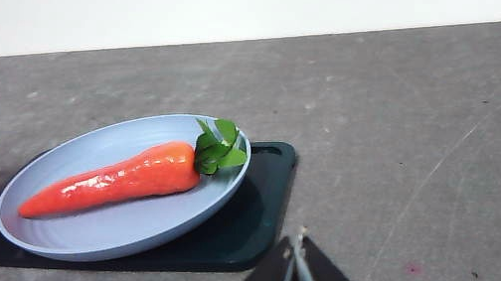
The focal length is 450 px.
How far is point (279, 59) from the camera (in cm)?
66.5
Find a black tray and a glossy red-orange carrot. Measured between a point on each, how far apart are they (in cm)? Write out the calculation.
Black tray: at (235, 237), depth ≈ 32.4 cm
Glossy red-orange carrot: at (162, 170), depth ≈ 35.2 cm
Difference in the image plane ≈ 7.7 cm
Depth difference = 35.2 − 32.4 = 2.8 cm
Straight-line distance = √(difference in the image plane² + depth difference²) = √(7.7² + 2.8²) = 8.2 cm
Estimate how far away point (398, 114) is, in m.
0.47
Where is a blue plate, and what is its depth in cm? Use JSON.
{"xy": [120, 229], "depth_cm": 34.3}
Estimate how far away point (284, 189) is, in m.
0.37
